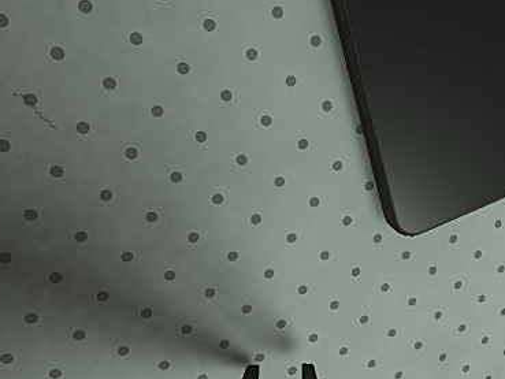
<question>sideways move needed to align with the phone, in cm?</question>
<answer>5cm to the right</answer>
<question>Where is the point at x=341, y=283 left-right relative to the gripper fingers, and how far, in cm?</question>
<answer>2cm to the right</answer>
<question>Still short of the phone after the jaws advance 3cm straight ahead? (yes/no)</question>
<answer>no</answer>
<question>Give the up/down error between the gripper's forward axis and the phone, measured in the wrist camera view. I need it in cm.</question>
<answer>11cm up</answer>
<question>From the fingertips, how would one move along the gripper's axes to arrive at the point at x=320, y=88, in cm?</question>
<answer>1cm to the right / 10cm up / 1cm forward</answer>
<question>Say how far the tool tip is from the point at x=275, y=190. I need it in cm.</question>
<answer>approximately 6cm</answer>
